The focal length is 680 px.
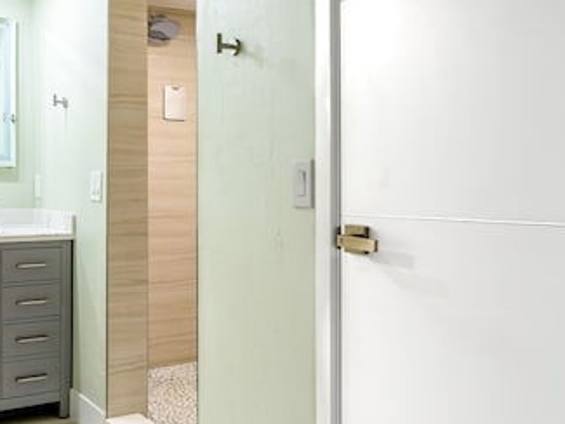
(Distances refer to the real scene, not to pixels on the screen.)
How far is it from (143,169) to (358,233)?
5.09 feet

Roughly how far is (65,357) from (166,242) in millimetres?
1087

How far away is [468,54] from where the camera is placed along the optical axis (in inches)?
53.0

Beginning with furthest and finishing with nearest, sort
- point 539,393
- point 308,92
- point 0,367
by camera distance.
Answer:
point 0,367 → point 308,92 → point 539,393

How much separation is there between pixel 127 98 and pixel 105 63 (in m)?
0.18

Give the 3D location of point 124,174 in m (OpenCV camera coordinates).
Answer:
(-0.69, -0.16, 2.91)

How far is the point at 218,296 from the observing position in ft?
7.09

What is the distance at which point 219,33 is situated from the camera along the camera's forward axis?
6.82 feet

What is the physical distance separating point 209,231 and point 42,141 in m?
1.81

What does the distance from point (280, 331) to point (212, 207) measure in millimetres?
497

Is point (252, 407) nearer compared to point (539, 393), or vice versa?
point (539, 393)

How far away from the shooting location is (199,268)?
2269 millimetres

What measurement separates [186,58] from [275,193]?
8.54 feet

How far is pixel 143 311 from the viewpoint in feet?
9.81

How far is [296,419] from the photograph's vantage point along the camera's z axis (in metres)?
1.84

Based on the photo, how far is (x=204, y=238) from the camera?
2.22 meters

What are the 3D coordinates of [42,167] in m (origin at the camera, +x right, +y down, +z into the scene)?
(-1.31, -0.24, 3.63)

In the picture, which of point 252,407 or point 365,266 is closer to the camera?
point 365,266

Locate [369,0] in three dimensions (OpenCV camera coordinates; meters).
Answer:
(0.20, -0.48, 1.57)

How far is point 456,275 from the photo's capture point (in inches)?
54.7

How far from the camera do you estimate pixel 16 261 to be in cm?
312

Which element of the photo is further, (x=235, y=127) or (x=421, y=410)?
(x=235, y=127)

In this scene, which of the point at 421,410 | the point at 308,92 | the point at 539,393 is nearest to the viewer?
the point at 539,393
